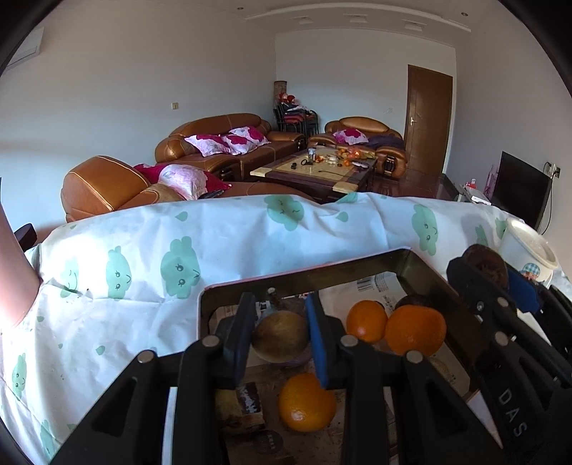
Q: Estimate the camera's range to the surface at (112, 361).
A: 0.13 m
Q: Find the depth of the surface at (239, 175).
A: 2.14 m
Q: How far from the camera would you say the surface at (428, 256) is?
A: 0.22 m
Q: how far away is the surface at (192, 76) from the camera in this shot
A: 2.09 m
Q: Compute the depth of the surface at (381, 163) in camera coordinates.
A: 2.79 m
